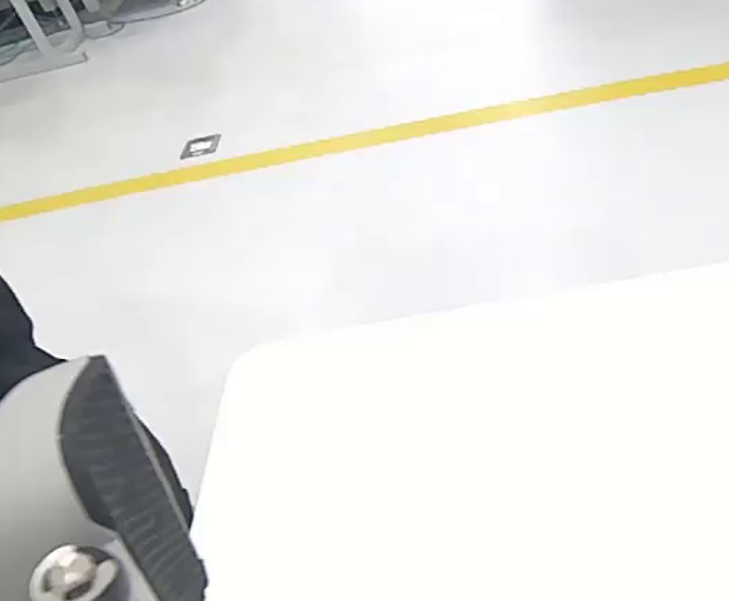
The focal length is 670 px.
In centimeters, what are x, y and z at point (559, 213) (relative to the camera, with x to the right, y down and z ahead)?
(46.7, -20.9, 158.5)

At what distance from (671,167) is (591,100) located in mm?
406

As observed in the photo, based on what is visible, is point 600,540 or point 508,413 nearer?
point 600,540

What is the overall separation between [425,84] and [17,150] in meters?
1.57

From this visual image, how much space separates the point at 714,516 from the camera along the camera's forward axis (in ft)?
0.99

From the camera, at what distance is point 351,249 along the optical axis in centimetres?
169.9

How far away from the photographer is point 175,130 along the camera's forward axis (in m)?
2.48

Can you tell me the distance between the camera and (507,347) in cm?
42.7

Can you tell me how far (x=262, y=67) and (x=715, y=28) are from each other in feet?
5.22

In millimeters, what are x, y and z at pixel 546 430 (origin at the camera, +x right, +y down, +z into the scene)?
(104, 74, 369)

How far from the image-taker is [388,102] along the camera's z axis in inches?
86.90

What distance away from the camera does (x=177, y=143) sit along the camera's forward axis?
239.4 centimetres

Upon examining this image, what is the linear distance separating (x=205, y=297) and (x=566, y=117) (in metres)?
1.09

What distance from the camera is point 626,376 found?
1.262 ft

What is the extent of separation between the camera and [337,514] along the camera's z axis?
0.36 meters

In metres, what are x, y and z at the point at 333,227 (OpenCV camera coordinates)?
(-0.077, -0.186, 1.790)

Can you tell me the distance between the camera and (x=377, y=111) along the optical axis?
2.17 meters

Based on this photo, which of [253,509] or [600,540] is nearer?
[600,540]

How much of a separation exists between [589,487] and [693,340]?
0.417 ft

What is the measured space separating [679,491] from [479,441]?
114 mm
